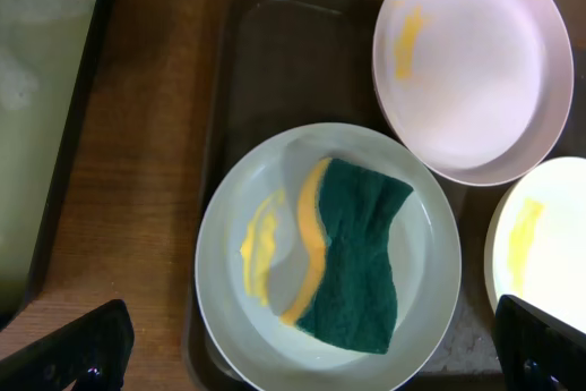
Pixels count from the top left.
<question>What is the forward (approach-axis) distance from the jaw tips to the sponge at pixel (343, 309)? Report lengths in millimeters. No need to be exact.</question>
<answer>97</answer>
<question>How far left or right, up or down, and forward or back must the fingertips move to reach the small black tray at pixel (295, 47)? Report lengths in millimeters. No need to be exact. Use signs: + is left and up and forward.</question>
<answer>[15, 46, 226]</answer>
<question>Give the horizontal offset in the image from the fingertips to the sponge at pixel (343, 309). Report lengths in millimeters. No need to be exact. Positive means left.</question>
<answer>-17</answer>
